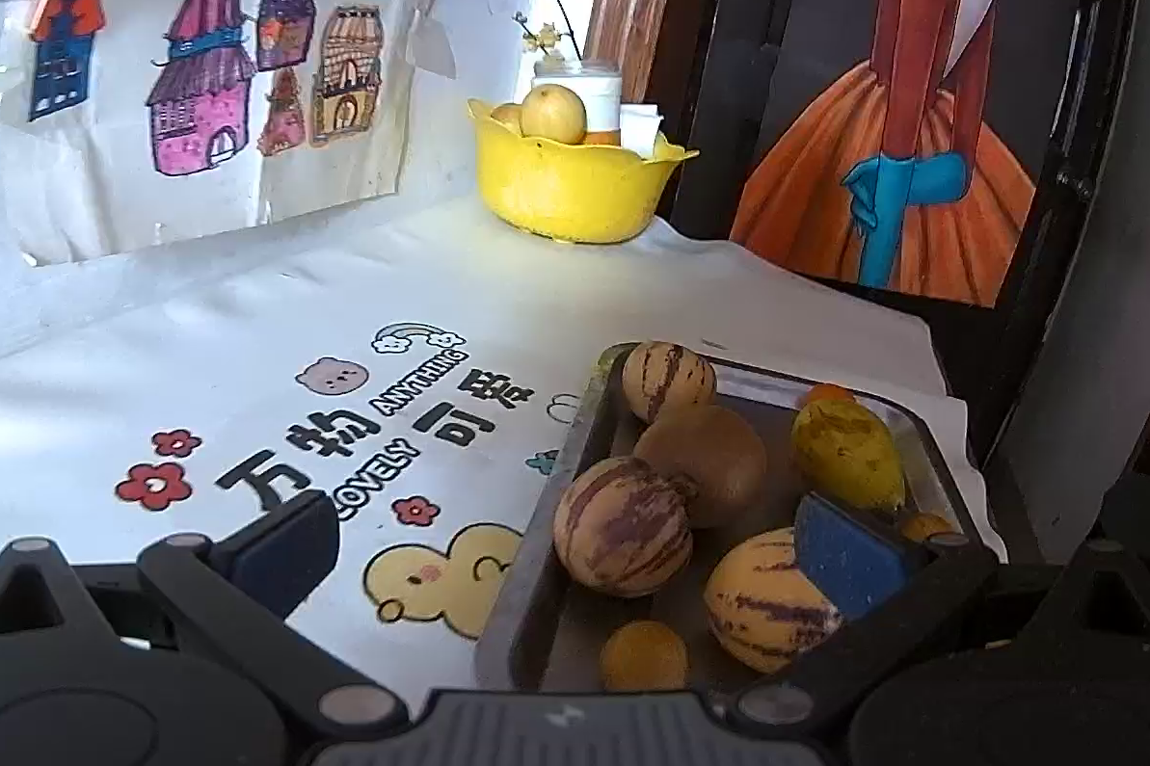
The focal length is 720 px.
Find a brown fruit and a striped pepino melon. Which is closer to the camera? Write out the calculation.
Brown fruit: pixel (707, 445), depth ~ 27.8 cm
Striped pepino melon: pixel (771, 615), depth ~ 19.9 cm
Comparison: 19.9 < 27.8
Closer to the camera: striped pepino melon
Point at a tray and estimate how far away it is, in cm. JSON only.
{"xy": [547, 627], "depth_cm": 21.8}
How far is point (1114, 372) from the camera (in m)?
1.072
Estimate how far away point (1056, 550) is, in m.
1.095
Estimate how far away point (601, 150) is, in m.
0.552
